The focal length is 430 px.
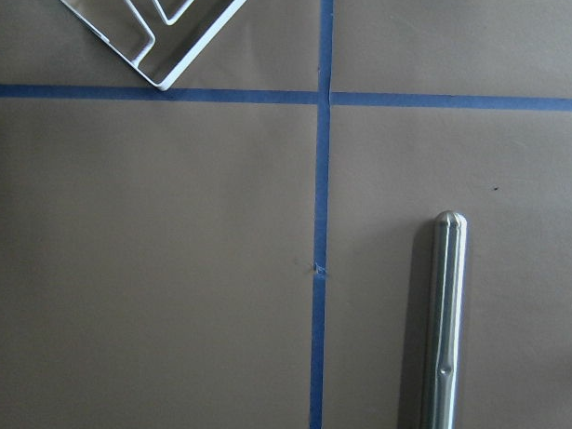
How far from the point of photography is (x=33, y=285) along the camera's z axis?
31.5 cm

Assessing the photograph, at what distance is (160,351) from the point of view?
12.76 inches

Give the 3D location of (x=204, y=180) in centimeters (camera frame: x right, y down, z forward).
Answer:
(-6.0, -2.5, 31.7)

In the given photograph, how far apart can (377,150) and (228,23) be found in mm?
141

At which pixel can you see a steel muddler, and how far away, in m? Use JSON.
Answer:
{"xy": [445, 324], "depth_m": 0.317}

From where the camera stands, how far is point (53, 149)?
1.014ft

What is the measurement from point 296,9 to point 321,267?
189mm

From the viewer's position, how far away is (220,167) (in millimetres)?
317

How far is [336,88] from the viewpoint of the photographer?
31.8 cm

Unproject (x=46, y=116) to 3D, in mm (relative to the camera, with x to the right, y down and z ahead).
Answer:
(-170, -69, 307)

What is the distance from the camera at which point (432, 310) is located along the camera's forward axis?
0.320 m

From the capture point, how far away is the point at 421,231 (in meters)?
0.328

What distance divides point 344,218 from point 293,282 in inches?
2.43

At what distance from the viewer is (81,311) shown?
319 mm

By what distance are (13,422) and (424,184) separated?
0.356 metres
